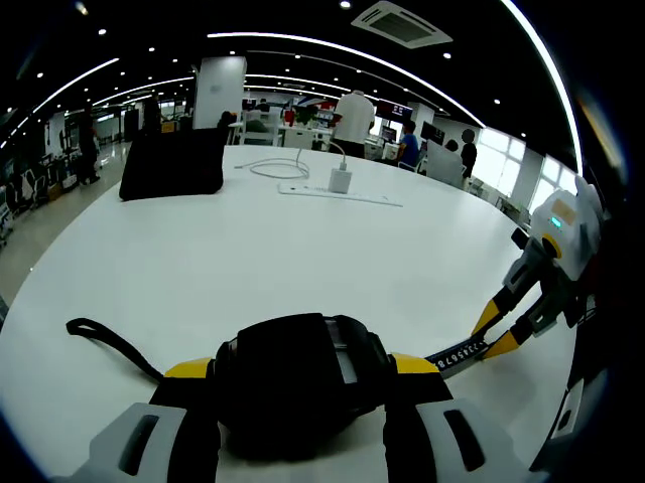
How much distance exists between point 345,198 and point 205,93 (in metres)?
5.96

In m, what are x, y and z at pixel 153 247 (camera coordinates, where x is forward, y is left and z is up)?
(0.219, 0.197, 0.011)

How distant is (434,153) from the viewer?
1240 millimetres

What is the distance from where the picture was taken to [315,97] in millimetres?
5090

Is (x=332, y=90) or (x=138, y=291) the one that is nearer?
(x=138, y=291)

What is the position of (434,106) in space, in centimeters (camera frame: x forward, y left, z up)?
(443.3, -376.4, 450.7)

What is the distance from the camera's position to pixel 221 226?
0.28 m

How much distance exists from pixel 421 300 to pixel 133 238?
0.38 meters

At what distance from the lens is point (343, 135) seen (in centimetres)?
284.7

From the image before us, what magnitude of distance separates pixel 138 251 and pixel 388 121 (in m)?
4.87

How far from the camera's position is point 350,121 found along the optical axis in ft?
8.85

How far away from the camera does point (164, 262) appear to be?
0.669 ft

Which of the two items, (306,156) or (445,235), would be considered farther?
(306,156)

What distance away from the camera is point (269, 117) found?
2.55 metres

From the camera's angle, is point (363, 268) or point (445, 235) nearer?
point (363, 268)

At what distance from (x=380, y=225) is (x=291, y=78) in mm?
6693

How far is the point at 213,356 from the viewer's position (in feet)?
0.45

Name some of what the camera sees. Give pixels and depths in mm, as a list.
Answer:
- black tape measure case (297, 378): 62 mm
